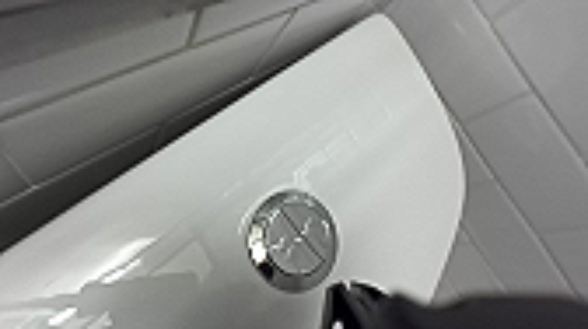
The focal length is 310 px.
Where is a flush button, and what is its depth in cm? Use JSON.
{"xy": [288, 239], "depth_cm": 19.8}
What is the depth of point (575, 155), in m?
0.308
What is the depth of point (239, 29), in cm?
16.7
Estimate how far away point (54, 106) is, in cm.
11.9
